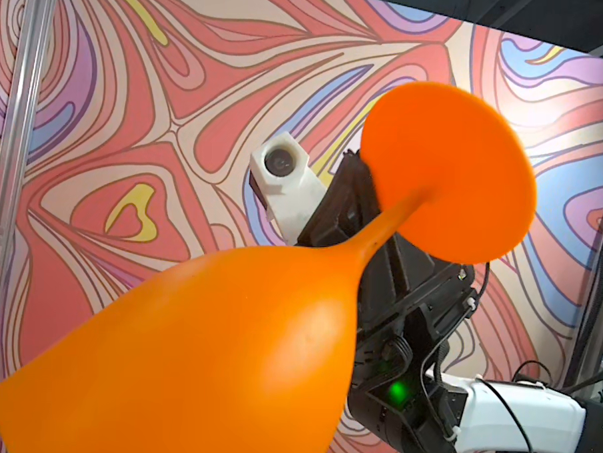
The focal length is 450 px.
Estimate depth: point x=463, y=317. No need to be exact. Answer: Point x=463, y=317 sits about 0.39m away.
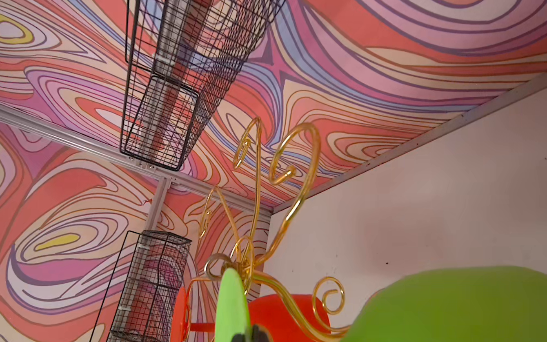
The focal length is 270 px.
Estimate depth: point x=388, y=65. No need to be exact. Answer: Point x=388, y=65 sits about 0.45m away.
